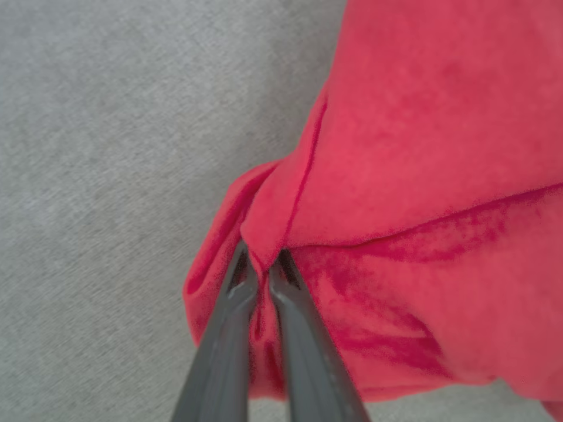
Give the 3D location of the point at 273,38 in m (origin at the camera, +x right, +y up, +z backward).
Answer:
(-0.003, 0.076, -0.124)

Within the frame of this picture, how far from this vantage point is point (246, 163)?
0.12 metres

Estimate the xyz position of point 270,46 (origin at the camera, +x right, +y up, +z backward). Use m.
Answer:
(-0.005, 0.073, -0.124)

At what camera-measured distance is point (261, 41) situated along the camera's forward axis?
0.406 feet

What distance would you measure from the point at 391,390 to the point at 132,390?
0.11 metres

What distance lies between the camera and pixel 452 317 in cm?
10.5

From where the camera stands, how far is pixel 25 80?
0.398ft

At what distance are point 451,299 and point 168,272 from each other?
0.11m

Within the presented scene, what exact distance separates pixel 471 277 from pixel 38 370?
0.19 metres

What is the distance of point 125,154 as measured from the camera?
0.12m

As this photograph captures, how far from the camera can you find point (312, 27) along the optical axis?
0.409 ft

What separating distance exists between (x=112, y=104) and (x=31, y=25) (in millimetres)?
60

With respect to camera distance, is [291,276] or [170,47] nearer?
[291,276]

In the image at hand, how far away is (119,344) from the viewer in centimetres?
12.3

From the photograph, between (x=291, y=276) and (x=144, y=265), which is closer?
(x=291, y=276)

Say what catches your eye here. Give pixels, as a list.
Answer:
- garment [447,175]

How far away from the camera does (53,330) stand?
0.12 metres
